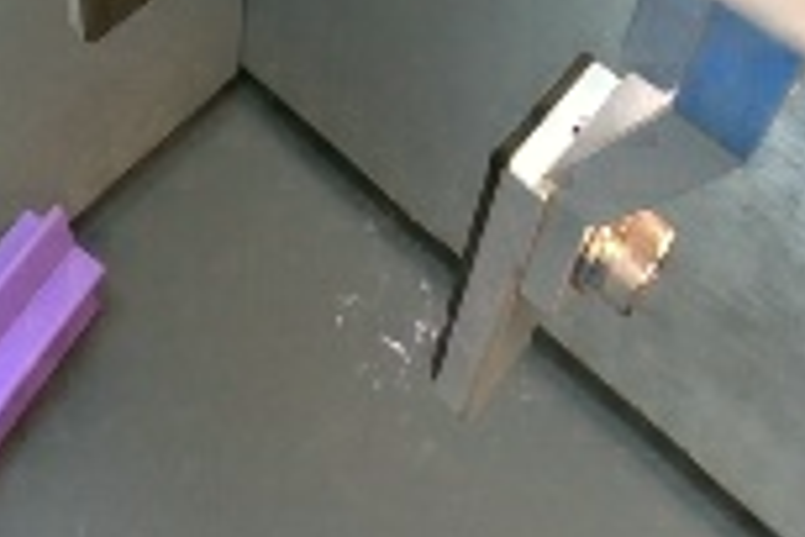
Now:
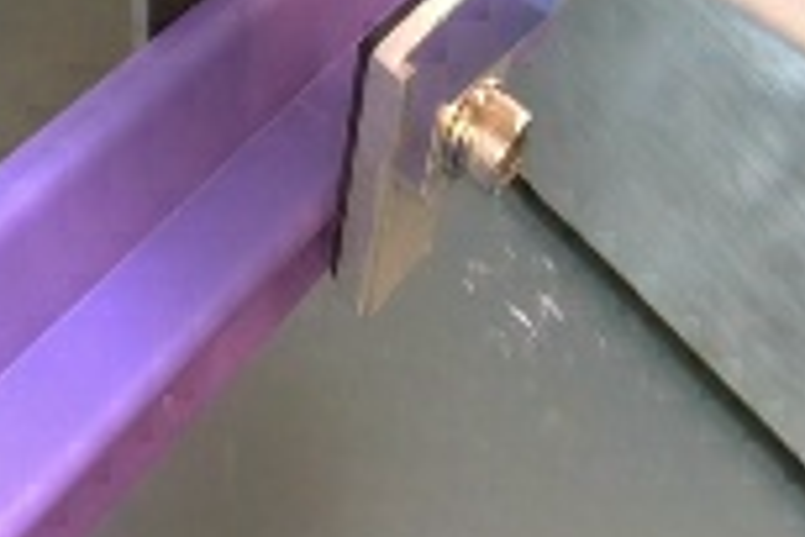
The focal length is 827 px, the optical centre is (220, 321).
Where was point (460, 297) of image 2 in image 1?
[328, 333]
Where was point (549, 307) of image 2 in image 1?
[424, 331]
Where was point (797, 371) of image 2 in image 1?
[677, 361]
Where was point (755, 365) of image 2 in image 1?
[635, 362]
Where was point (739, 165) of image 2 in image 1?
hidden
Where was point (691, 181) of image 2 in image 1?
hidden
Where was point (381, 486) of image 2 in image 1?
out of view
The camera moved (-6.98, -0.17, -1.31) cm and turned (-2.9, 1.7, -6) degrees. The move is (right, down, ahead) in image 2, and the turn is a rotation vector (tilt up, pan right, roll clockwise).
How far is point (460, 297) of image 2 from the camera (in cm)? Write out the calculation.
Same point in image 1: (328, 333)
Lens distortion: small
With the camera's turn undone = (328, 333) rotated by (2.9, -1.7, 6) degrees = (304, 301)
Disparity in x = 304 - 460 = -156 px
Pixels from centre = 304 - 220 = 84 px
Depth = (focal length · move right - pixels from centre · move ahead) / disparity = (827 · (-6.98) - 84 · (-1.31)) / (-156) = (-5772.46 - (-110.04)) / (-156) = -5662.42 / (-156) = 36.3 cm
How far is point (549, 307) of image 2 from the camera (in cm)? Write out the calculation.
Same point in image 1: (424, 331)
Lens distortion: small
With the camera's turn undone = (424, 331) rotated by (2.9, -1.7, 6) degrees = (398, 309)
Disparity in x = 398 - 549 = -151 px
Pixels from centre = 398 - 220 = 178 px
Depth = (focal length · move right - pixels from centre · move ahead) / disparity = (827 · (-6.98) - 178 · (-1.31)) / (-151) = (-5772.46 - (-233.18)) / (-151) = -5539.28 / (-151) = 36.7 cm
